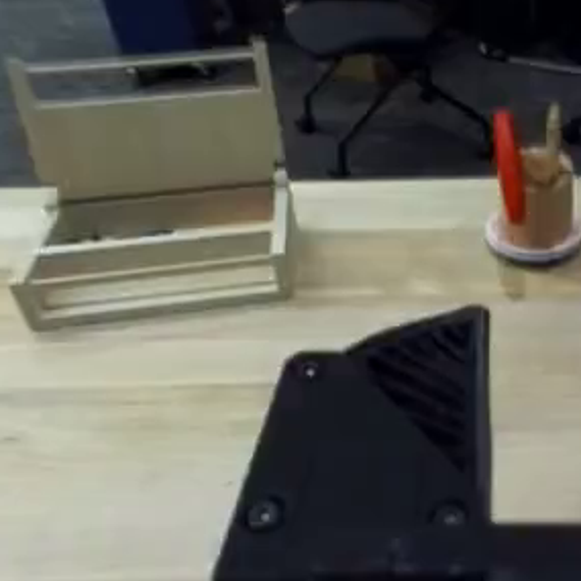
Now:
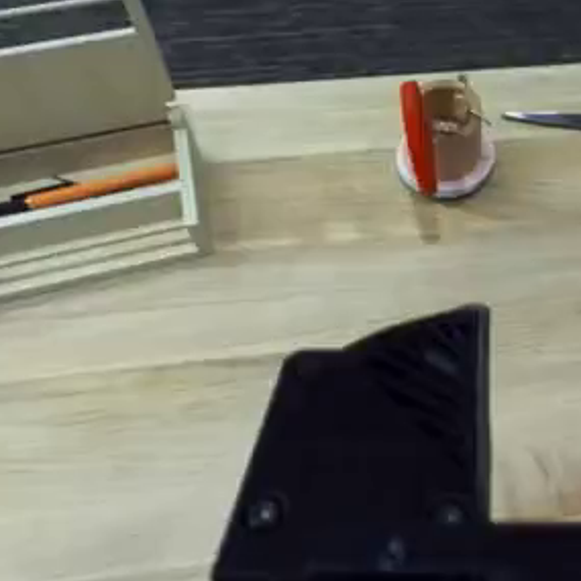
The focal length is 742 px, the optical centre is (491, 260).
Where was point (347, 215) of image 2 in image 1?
[431, 274]
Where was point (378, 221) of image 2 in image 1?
[463, 280]
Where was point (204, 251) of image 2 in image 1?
[285, 294]
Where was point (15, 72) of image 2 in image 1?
[149, 117]
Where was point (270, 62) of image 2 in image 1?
hidden
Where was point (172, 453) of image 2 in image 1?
[211, 464]
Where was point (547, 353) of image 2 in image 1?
out of view
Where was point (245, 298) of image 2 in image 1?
[318, 334]
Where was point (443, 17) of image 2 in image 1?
hidden
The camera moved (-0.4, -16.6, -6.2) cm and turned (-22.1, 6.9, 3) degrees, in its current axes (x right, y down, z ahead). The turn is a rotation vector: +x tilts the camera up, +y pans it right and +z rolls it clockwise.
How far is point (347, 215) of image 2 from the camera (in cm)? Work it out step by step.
Match in image 1: (431, 274)
Lens distortion: small
Without the rotation = (431, 274) rotated by (22.1, -6.9, -3) degrees = (324, -22)
Shift in y = -22 − 215 = -237 px
Pixels from centre = -22 − 260 = -282 px
Depth = (focal length × move down − pixels from centre × move ahead) ÷ shift = (742 × (-16.6) − (-282) × (-6.2)) ÷ (-237) = (-12317.2 − 1748.4) ÷ (-237) = -14065.6 ÷ (-237) = 59.3 cm
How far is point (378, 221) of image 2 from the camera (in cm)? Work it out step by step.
Match in image 1: (463, 280)
Lens distortion: small
Without the rotation = (463, 280) rotated by (22.1, -6.9, -3) degrees = (360, -16)
Shift in y = -16 − 221 = -237 px
Pixels from centre = -16 − 260 = -276 px
Depth = (focal length × move down − pixels from centre × move ahead) ÷ shift = (742 × (-16.6) − (-276) × (-6.2)) ÷ (-237) = (-12317.2 − 1711.2) ÷ (-237) = -14028.4 ÷ (-237) = 59.2 cm
